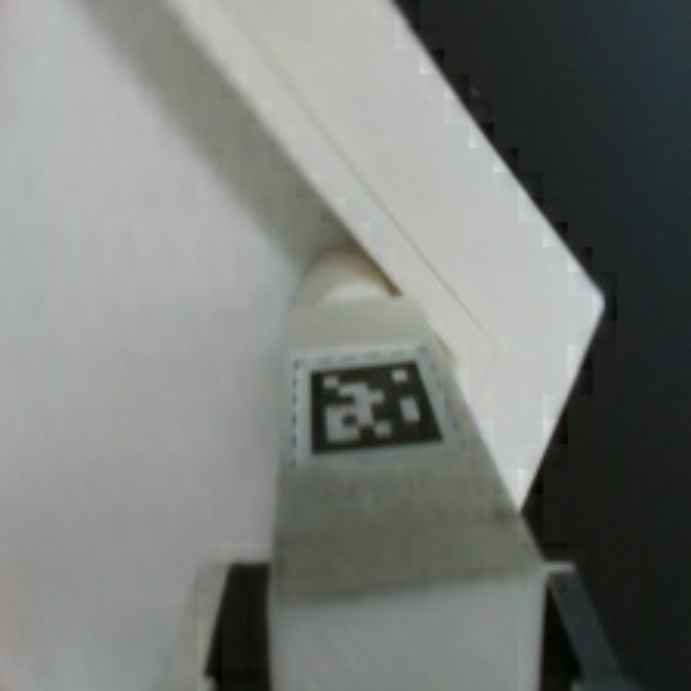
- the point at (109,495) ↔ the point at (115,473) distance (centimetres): 0.4
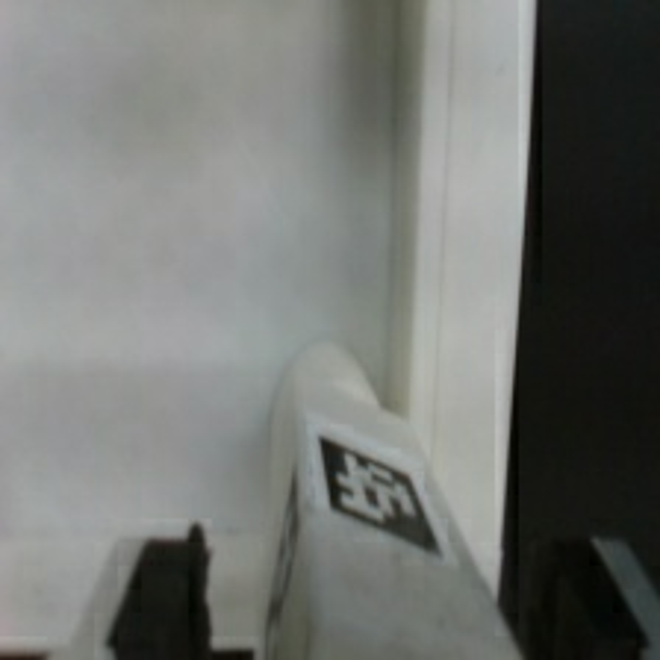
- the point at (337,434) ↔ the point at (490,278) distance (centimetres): 4.7
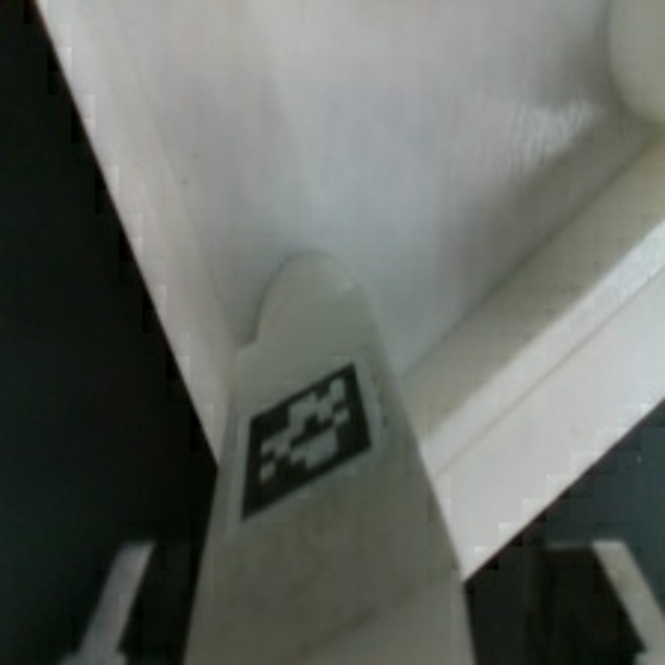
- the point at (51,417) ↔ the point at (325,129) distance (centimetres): 9.3
